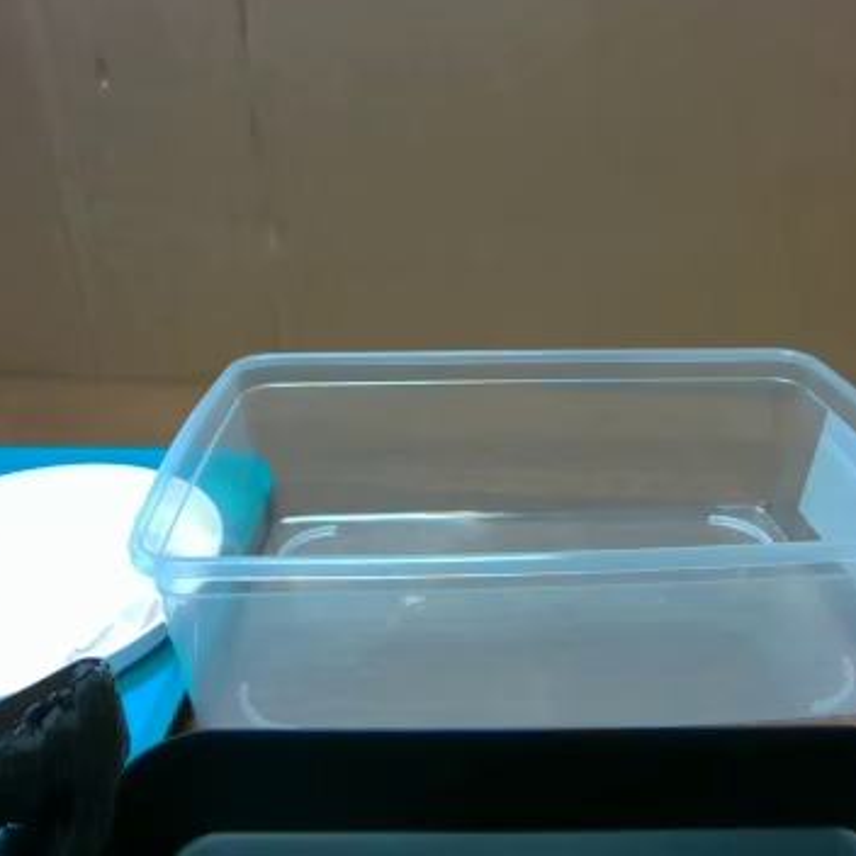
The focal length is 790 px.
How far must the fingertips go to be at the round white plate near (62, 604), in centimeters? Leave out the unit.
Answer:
36.0
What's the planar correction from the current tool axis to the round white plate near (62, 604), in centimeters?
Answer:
21.3 to the left and 17.1 down
